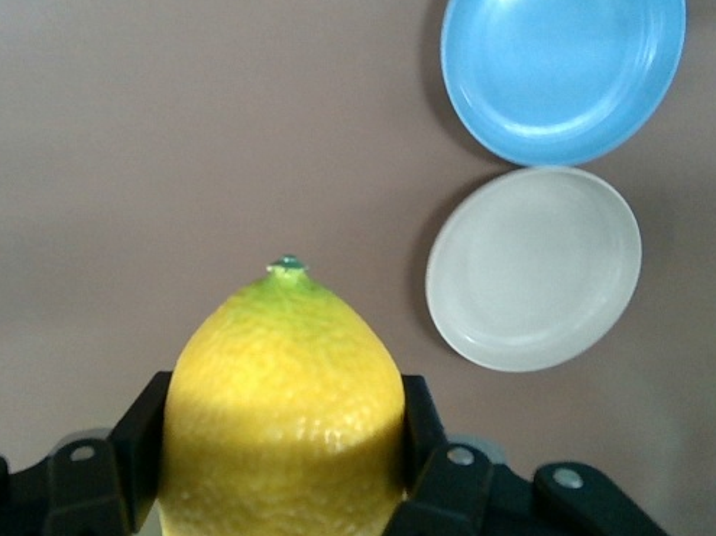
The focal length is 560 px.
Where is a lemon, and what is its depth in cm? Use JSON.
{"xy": [282, 439], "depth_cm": 10.7}
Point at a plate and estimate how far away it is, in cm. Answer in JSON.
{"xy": [533, 269], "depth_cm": 50.6}
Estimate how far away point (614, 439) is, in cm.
58.8
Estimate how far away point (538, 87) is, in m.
0.455
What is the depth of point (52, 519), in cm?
9.1
